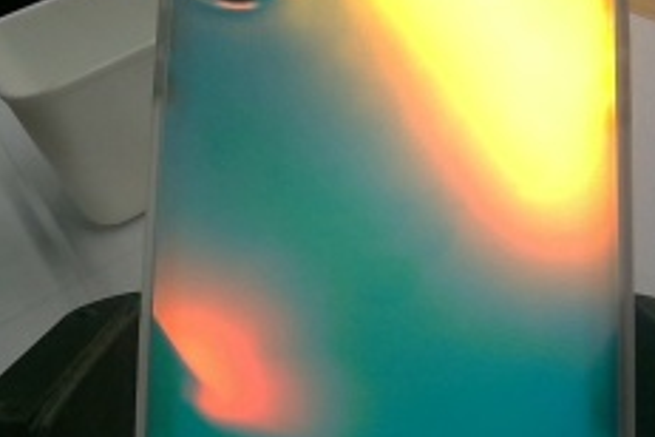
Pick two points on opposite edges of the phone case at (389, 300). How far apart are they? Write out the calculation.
Physical size ≈ 6.6 cm
Endpoints: (143, 300), (630, 300)
Apparent size = 630 - 143 = 487 px
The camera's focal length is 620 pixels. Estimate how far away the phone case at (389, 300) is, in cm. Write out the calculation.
Distance from the camera = focal length · physical size / apparent size = 620 · 6.6 / 487 = 8.4 cm
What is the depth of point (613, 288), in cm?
8.2
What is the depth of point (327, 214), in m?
0.08
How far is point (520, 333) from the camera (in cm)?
8.2
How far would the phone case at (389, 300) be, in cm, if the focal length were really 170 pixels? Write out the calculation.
Distance from the camera = focal length · physical size / apparent size = 170 · 6.6 / 487 = 2.3 cm
